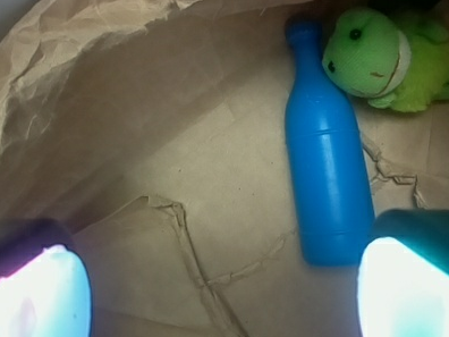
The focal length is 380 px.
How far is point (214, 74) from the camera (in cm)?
18.5
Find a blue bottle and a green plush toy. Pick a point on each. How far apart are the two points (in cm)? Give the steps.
Blue bottle: at (333, 199), depth ≈ 15.5 cm
Green plush toy: at (404, 65), depth ≈ 14.6 cm
Gap across the image ≈ 6.0 cm
Depth gap = 15.5 - 14.6 = 0.9 cm
Distance = √(gap across the image² + depth gap²) = √(6.0² + 0.9²) = 6.1 cm
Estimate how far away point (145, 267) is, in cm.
17.6
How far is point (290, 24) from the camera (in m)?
0.18
